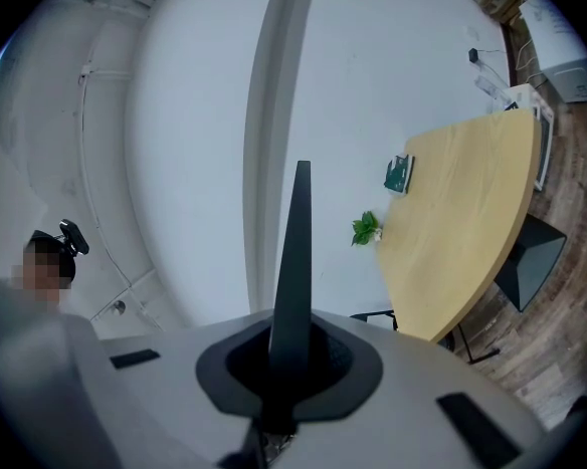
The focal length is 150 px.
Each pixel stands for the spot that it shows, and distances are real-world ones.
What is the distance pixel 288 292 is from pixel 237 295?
53.70 inches

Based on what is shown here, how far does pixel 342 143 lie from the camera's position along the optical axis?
2.229ft

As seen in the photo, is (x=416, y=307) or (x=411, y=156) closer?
(x=416, y=307)

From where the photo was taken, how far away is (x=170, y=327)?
2.139m

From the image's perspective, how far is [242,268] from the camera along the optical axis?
1.054 m

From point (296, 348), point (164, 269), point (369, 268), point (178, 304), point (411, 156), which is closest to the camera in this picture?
point (296, 348)

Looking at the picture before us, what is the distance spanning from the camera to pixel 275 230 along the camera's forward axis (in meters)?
1.021

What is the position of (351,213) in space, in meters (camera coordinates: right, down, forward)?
(0.328, -0.120, 0.823)

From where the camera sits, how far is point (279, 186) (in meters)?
0.875

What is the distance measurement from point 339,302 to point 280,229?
76.3 centimetres

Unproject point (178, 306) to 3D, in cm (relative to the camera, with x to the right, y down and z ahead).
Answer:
(-201.0, 126.4, 212.4)

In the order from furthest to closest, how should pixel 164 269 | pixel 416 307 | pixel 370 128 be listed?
pixel 164 269
pixel 370 128
pixel 416 307

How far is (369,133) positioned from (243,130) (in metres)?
0.615

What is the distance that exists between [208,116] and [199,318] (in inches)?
101.47

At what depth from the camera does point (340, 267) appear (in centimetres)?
100.1

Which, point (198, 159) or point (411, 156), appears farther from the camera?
point (198, 159)

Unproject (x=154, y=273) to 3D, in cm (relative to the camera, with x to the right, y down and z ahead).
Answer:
(-213.3, 60.1, 180.1)

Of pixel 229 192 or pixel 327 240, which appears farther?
pixel 327 240

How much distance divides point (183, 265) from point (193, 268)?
17.3 centimetres

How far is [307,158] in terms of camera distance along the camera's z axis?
0.761m

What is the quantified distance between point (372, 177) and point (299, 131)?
0.455 metres

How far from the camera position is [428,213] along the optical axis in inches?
15.19

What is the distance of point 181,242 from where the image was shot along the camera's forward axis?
1199mm
